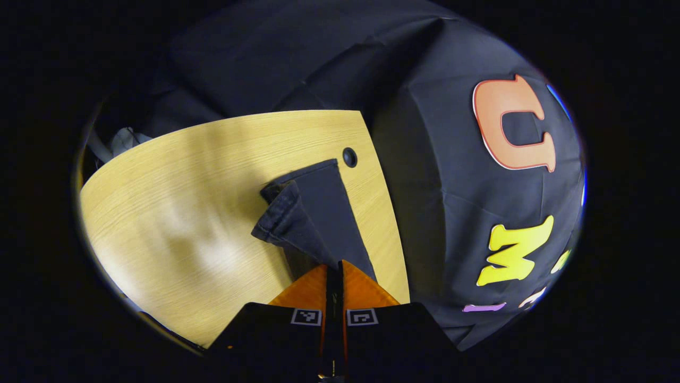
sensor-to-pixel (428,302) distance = 594 mm.
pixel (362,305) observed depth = 75 mm.
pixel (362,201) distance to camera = 432 mm.
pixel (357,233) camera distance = 390 mm.
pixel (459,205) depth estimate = 410 mm.
